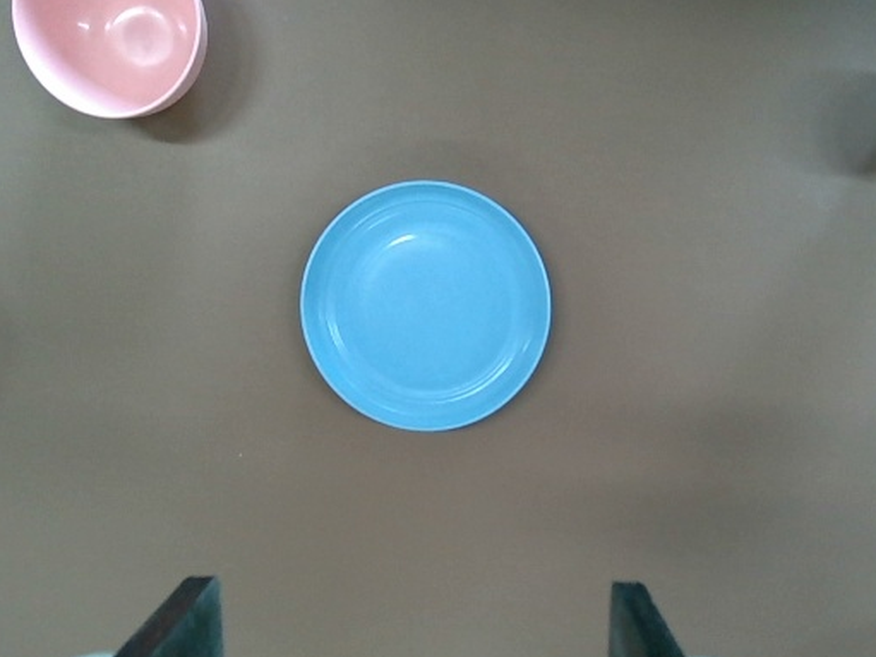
how far do the fingers have to go forward to get to the blue plate at (424,285)
(Unit: centimeters) Answer: ~39.2 cm.
Give the up/down error between the gripper's forward axis and the blue plate at (424,285), measured in the wrist camera view. (Unit: centimeters) Answer: 7.3 cm up.
